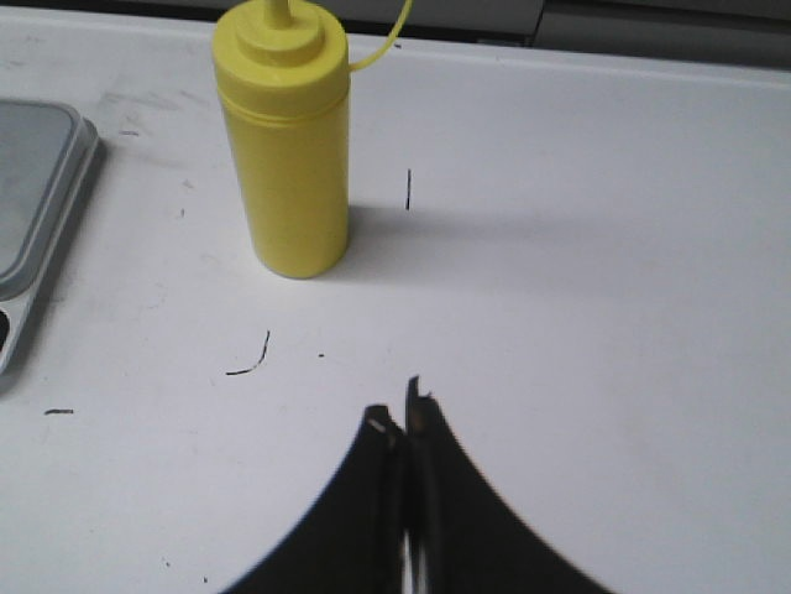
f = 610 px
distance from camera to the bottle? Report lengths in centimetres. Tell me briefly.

Roughly 26.5 cm.

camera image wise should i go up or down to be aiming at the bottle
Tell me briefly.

Up in the wrist-cam view.

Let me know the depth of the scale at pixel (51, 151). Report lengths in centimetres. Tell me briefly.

38.8 cm.

